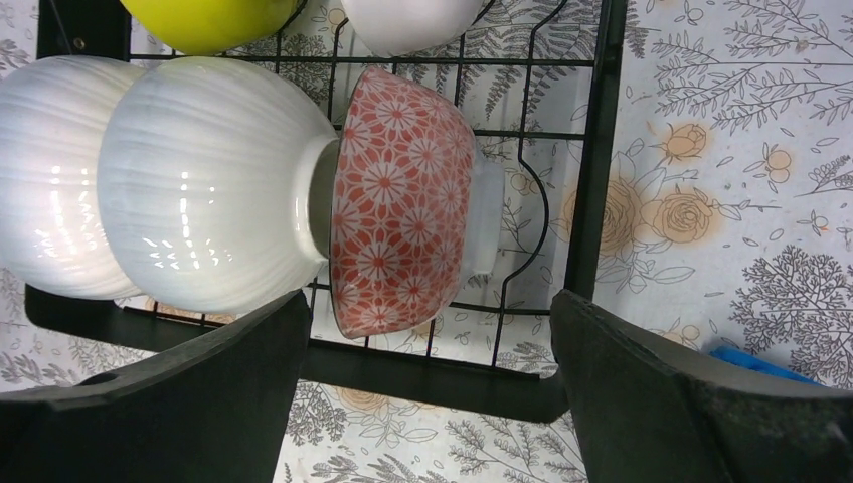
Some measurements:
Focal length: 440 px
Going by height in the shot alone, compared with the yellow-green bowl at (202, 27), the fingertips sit lower.
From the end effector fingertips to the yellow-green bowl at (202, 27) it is 166 mm.
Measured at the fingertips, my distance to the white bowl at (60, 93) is 169 mm.
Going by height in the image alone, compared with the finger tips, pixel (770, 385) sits lower.
